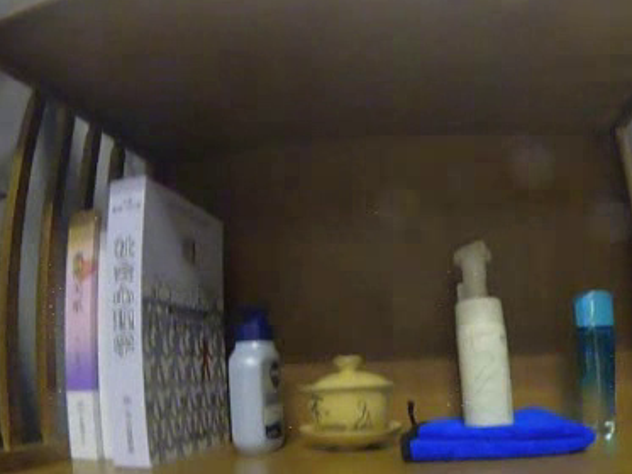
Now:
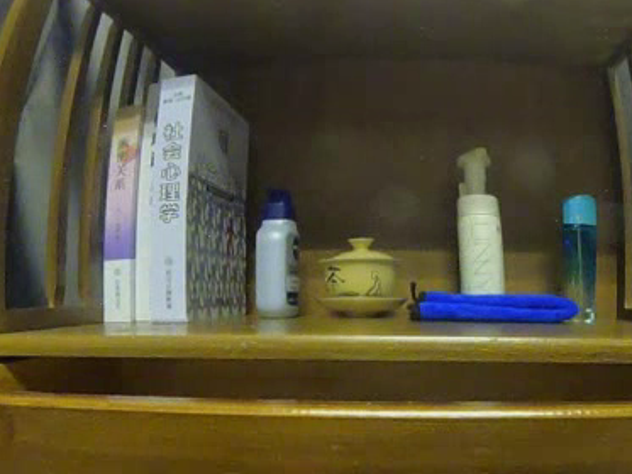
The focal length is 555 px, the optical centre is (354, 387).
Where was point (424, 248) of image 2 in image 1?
[420, 357]
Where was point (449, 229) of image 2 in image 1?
[448, 339]
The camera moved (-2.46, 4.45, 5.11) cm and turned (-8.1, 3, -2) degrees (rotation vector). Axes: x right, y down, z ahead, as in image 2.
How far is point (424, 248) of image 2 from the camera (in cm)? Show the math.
Same point in image 1: (420, 357)
Lens distortion: too large to triangulate
Depth ≈ 63.3 cm
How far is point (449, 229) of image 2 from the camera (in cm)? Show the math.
Same point in image 1: (448, 339)
Lens distortion: too large to triangulate
Depth ≈ 62.7 cm
